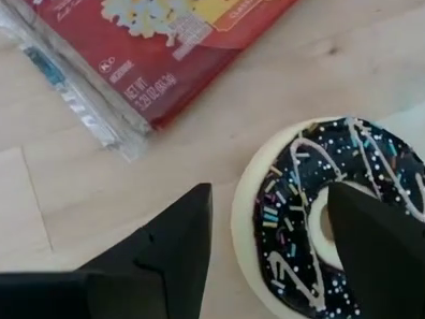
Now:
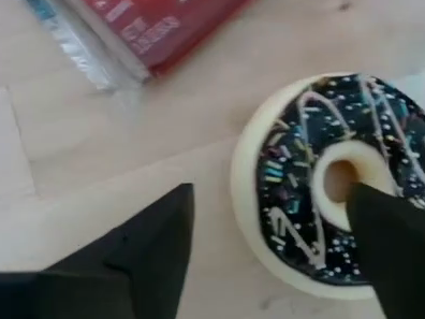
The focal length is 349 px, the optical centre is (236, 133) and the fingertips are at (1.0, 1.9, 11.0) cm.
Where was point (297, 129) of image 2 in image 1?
[290, 175]
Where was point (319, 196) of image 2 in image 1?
[315, 238]
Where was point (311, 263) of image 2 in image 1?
[312, 305]
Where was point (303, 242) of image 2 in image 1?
[302, 284]
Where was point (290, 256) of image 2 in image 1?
[290, 297]
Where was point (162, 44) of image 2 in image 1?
[161, 100]
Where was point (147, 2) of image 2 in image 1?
[147, 63]
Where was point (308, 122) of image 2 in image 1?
[300, 168]
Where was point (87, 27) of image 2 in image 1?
[93, 89]
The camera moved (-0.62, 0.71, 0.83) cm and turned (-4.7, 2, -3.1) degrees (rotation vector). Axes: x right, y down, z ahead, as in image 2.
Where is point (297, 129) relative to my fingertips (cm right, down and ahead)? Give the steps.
Match in image 1: (290, 175)
Lens distortion: small
With the camera's turn undone = (290, 175) rotated by (4.7, -2, 3.1) degrees = (276, 149)
Shift in x = 276 - 297 = -21 px
Pixels from centre = 276 - 236 = 40 px
Depth = (focal length * move right - pixels from centre * move ahead) / shift = (349 * (-0.62) - 40 * 0.83) / (-21) = (-216.38 - 33.2) / (-21) = -249.58 / (-21) = 11.9 cm
Right of the camera = (x - centre x) * depth / focal length = (297 - 236) * 11.9 / 349 = 2.1 cm
Down from the camera = (y - centre y) * depth / focal length = (129 - 133) * 11.9 / 349 = -0.1 cm
Offset = (right, down, depth) - fingertips = (2.1, -0.1, 11.9) - (1.0, 1.9, 11.0) = (1.1, -2.0, 0.9) cm
Between the fingers? no
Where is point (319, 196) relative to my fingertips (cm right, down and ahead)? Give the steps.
Match in image 1: (315, 238)
Lens distortion: small
With the camera's turn undone = (315, 238) rotated by (4.7, -2, 3.1) degrees = (296, 211)
Shift in x = 296 - 319 = -23 px
Pixels from centre = 296 - 236 = 60 px
Depth = (focal length * move right - pixels from centre * move ahead) / shift = (349 * (-0.62) - 60 * 0.83) / (-23) = (-216.38 - 49.8) / (-23) = -266.18 / (-23) = 11.6 cm
Right of the camera = (x - centre x) * depth / focal length = (319 - 236) * 11.6 / 349 = 2.8 cm
Down from the camera = (y - centre y) * depth / focal length = (196 - 133) * 11.6 / 349 = 2.1 cm
Offset = (right, down, depth) - fingertips = (2.8, 2.1, 11.6) - (1.0, 1.9, 11.0) = (1.8, 0.2, 0.6) cm
Between the fingers? maybe
